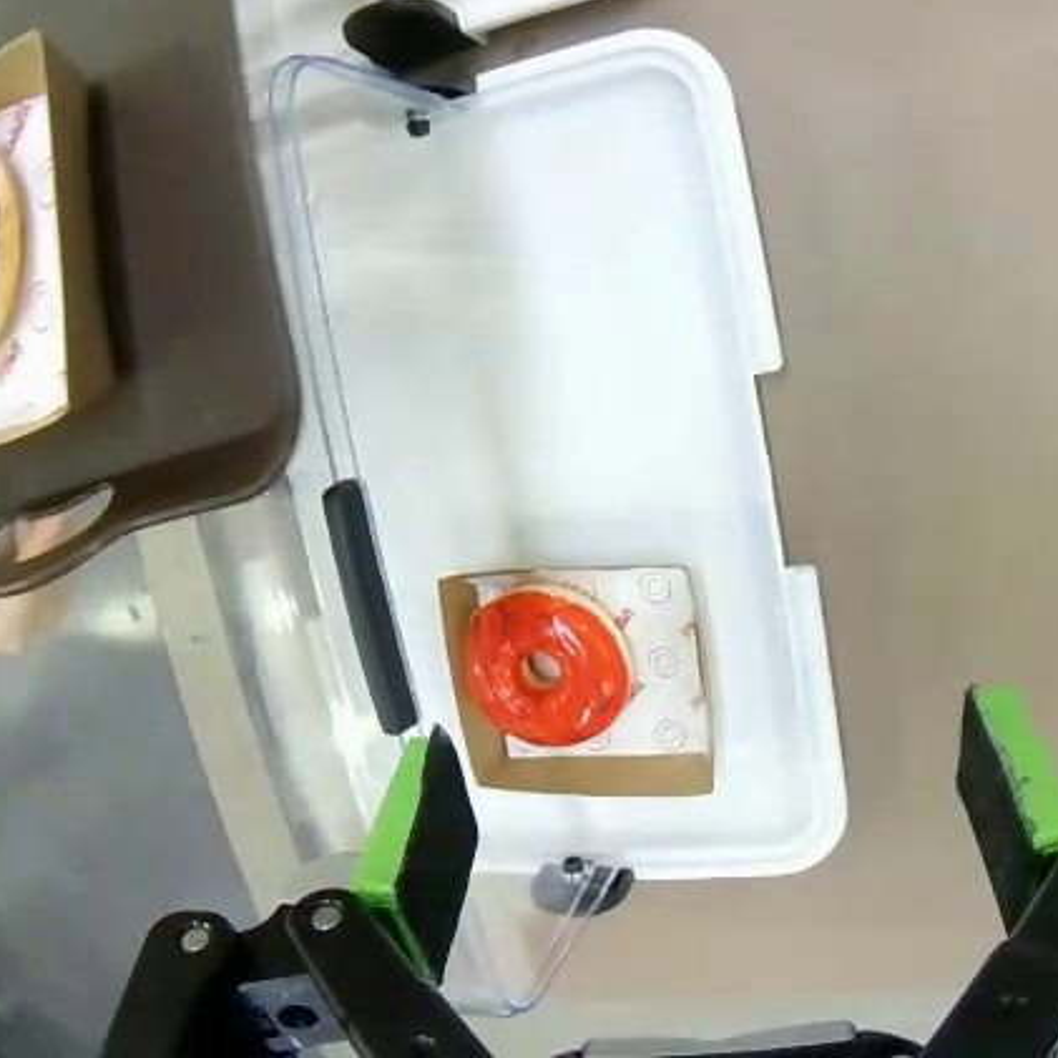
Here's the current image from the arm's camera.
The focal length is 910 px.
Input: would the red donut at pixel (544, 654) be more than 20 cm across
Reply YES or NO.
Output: NO
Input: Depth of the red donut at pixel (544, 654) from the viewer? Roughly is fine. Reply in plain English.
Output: It's about 47 cm away.
